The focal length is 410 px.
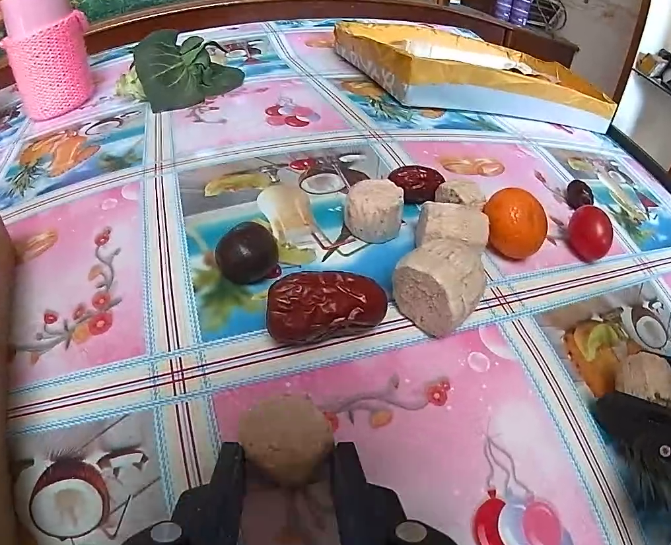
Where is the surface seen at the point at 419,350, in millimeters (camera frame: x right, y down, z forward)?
(33, 30, 155)

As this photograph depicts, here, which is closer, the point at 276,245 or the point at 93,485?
the point at 93,485

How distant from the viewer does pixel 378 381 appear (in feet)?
0.472

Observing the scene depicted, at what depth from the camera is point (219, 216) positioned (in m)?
0.204

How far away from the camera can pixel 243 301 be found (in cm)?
16.5

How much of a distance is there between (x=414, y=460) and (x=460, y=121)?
0.951 ft

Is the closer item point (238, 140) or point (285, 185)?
point (285, 185)

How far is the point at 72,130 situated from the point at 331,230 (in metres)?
0.265

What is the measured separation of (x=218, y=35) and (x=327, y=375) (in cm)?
47.4

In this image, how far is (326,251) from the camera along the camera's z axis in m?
0.190

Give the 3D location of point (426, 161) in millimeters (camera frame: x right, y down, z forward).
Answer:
(60, -75, 259)

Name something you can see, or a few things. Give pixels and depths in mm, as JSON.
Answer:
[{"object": "red tomato", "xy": [590, 233], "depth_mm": 199}, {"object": "round beige chunk", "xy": [286, 440], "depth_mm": 106}, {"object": "yellow flat box", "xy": [461, 76], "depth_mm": 304}, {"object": "pink knit-covered jar", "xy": [47, 45], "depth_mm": 262}, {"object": "dark cherry", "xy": [580, 192], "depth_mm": 243}, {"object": "green leaf", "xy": [185, 68], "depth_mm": 305}]

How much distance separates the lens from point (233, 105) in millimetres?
308

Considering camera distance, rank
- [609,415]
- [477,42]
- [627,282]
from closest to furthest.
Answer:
[609,415]
[627,282]
[477,42]

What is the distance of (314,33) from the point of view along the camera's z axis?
0.460 m

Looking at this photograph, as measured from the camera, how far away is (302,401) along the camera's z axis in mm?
116

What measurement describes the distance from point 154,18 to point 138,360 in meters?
1.176

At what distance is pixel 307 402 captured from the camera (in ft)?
0.382
